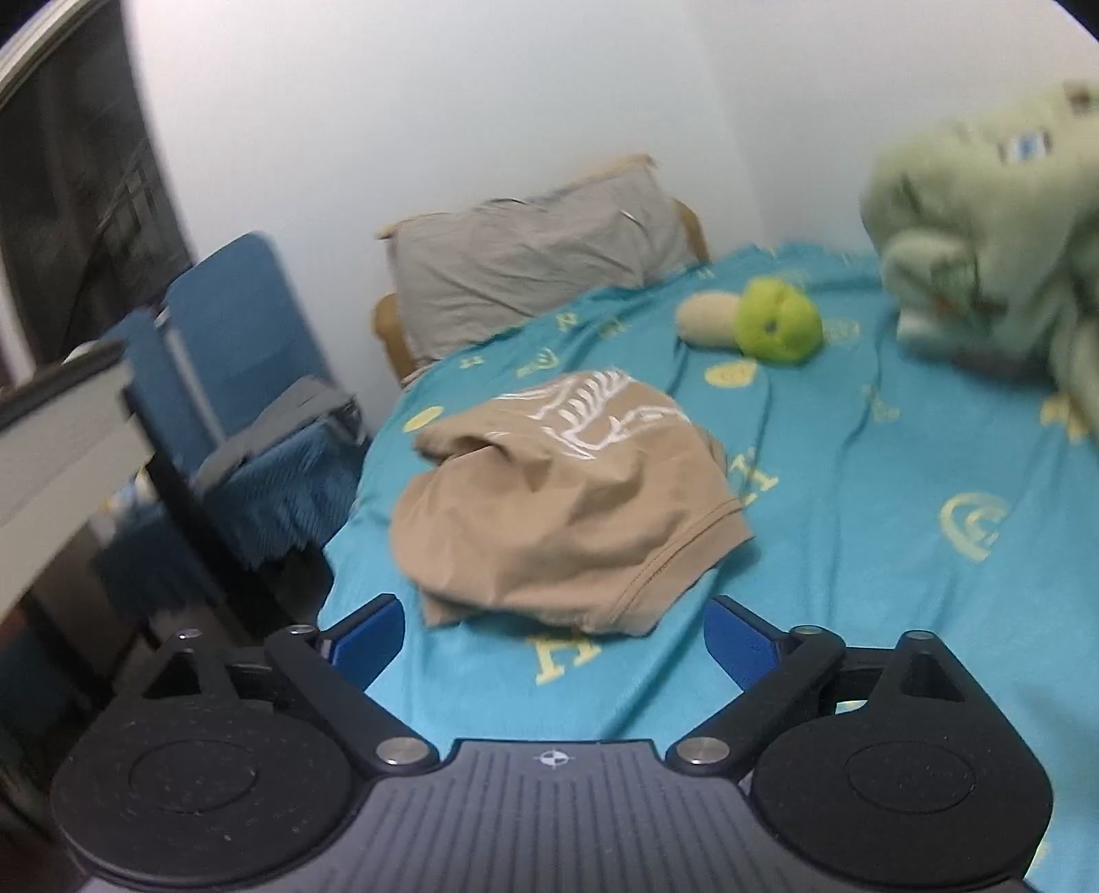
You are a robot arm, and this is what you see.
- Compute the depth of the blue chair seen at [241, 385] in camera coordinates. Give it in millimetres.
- The depth is 1176 millimetres.
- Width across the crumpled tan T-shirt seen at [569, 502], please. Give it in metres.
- Maybe 0.231 metres.
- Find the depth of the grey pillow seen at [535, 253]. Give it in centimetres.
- The depth is 101.8 centimetres.
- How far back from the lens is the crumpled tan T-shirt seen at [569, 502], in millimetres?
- It's about 300 millimetres away.
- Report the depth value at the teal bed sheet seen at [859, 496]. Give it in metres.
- The camera is 0.316 metres from the teal bed sheet seen at [859, 496].
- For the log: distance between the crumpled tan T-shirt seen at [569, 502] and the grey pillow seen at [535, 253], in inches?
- I'd say 34.3 inches.
